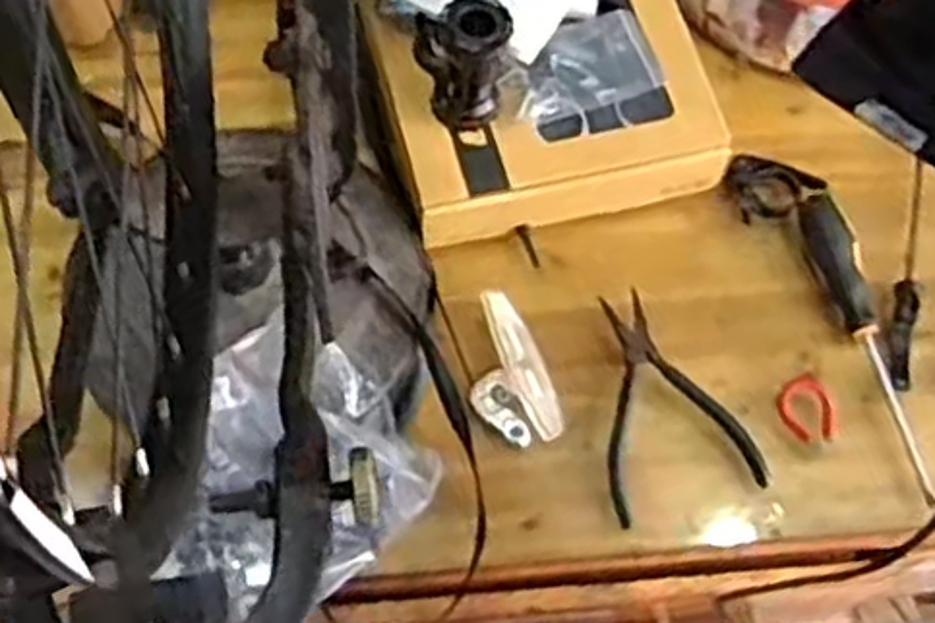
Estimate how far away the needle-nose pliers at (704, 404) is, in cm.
78.3
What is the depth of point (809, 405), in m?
0.784
